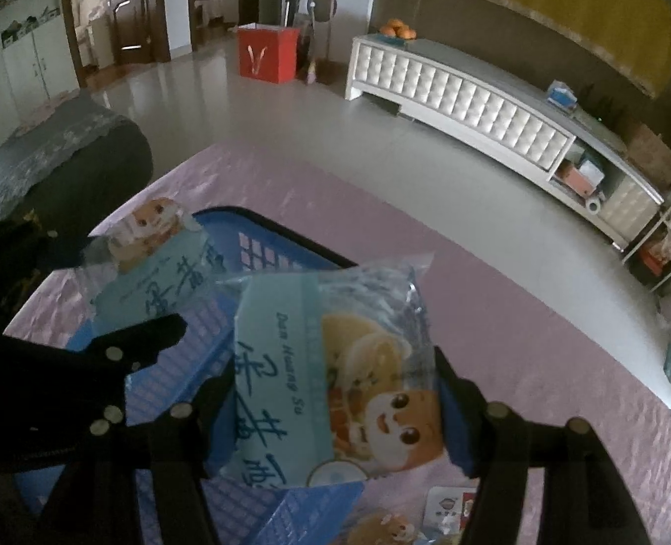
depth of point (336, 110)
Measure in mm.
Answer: Roughly 1329 mm.
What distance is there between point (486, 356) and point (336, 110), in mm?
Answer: I'd say 1374 mm.
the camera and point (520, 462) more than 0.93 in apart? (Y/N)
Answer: Y.
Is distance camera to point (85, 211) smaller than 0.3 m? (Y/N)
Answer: N.
